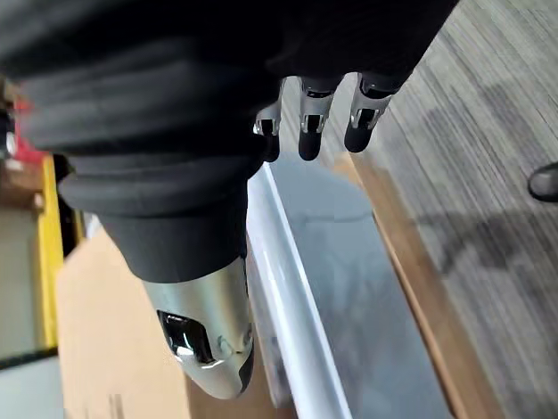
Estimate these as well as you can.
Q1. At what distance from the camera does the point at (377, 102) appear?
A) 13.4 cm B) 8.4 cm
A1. A

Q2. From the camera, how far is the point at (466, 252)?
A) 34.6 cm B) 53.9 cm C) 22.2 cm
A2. B

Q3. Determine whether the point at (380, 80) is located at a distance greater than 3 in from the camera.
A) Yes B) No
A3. A

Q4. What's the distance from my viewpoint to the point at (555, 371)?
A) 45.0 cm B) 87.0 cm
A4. A

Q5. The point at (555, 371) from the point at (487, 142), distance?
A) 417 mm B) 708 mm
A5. A

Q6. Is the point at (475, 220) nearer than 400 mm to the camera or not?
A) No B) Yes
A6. A

